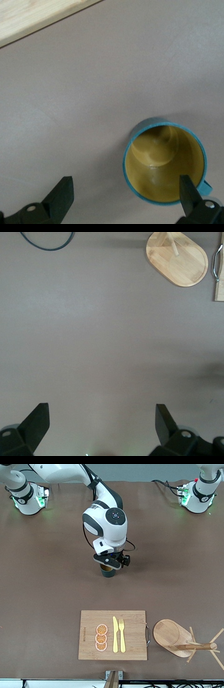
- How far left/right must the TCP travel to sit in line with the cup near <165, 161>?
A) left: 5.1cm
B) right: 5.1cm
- B) right: 5.1cm
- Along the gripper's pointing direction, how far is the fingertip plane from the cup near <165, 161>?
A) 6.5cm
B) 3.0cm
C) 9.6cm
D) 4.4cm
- C) 9.6cm
